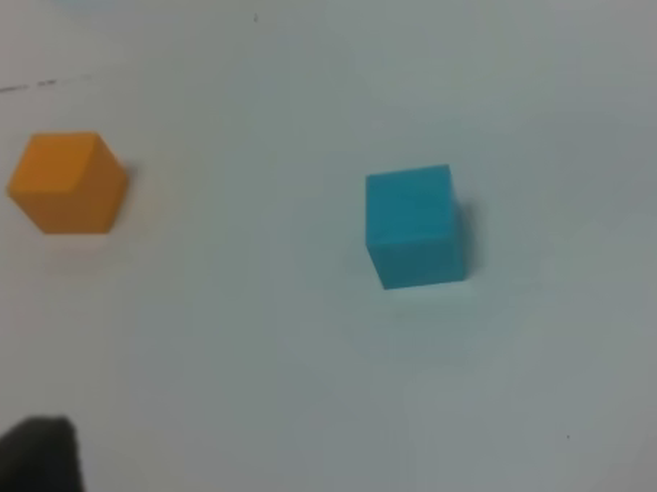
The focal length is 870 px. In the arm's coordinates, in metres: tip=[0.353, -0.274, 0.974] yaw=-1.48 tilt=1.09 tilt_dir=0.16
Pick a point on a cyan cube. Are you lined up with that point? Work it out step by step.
Cyan cube: at (412, 228)
Going straight down, the gripper lands: below the image
Gap right in the image ≈ -0.010 m
Gap up in the image ≈ 0.192 m
Image right, in the arm's axes = (cos(yaw), sin(yaw)) = (cos(-1.48), sin(-1.48)) = (0.091, -0.996)
Image up, in the arm's axes = (-sin(yaw), cos(yaw)) = (0.996, 0.091)
Move = gap right * image right + gap up * image up = -0.010 * (0.091, -0.996) + 0.192 * (0.996, 0.091) = (0.190, 0.027) m
New position = tip + move = (0.353, -0.274) + (0.190, 0.027) = (0.543, -0.247) m
Distance to move = sqrt(0.190^2 + 0.027^2) = 0.192 m
Lined up (within 0.02 m)? 0.192 >= 0.02, so no
